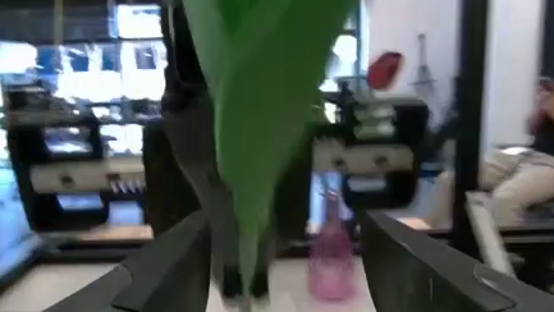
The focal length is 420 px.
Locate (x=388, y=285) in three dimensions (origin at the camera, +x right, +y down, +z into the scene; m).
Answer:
(0.024, 0.028, 0.090)

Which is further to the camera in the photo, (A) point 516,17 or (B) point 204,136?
(A) point 516,17

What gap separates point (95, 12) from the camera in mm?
3859

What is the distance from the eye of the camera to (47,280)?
619mm

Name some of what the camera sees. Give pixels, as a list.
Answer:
- broad green leaf [262, 67]

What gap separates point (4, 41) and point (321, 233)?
4265mm

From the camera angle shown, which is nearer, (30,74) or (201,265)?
(201,265)

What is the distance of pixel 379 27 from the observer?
13.381 feet

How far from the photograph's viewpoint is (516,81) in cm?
305.2

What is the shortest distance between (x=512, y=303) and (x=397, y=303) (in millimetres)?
27

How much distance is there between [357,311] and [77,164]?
1.483 ft

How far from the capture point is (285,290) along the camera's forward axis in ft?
1.943

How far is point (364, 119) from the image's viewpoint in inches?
7.96

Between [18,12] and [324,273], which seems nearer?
[324,273]

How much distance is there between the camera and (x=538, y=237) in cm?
73.0

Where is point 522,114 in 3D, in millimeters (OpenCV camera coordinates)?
(1691, -287, 2976)

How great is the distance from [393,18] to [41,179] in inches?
169.31

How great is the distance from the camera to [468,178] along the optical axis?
695mm
